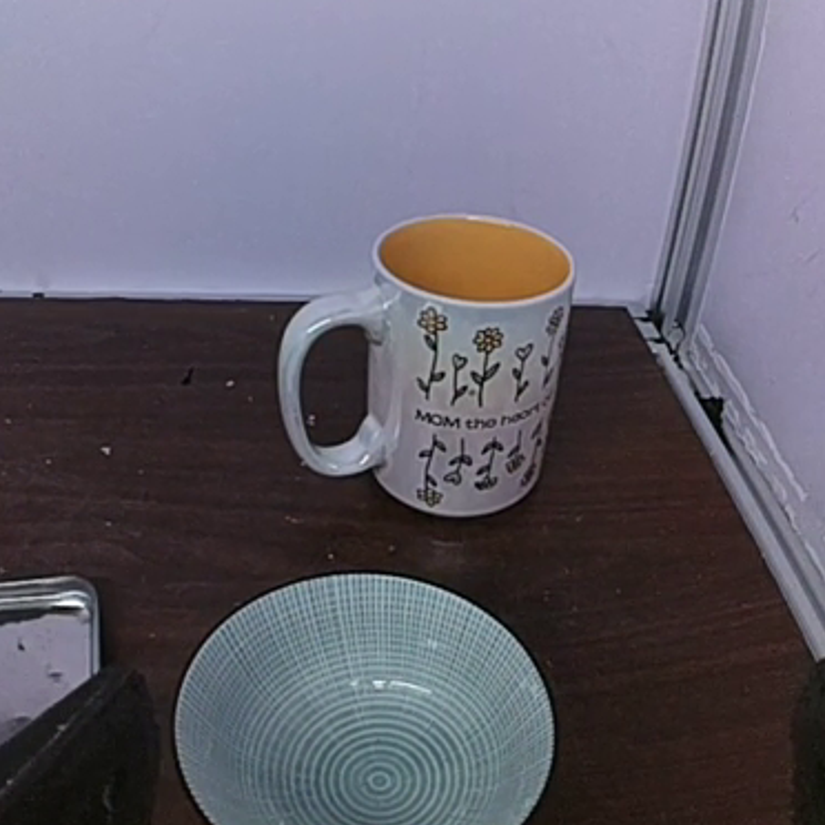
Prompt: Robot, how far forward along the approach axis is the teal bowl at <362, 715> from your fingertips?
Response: approximately 3.8 inches

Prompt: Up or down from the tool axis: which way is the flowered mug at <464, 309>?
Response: down

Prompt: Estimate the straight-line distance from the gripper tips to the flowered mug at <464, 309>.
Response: approximately 7.8 inches

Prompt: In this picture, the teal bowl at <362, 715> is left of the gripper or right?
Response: left

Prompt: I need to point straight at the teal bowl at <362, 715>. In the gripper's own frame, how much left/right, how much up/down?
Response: left by 1.4 inches / down by 5.2 inches

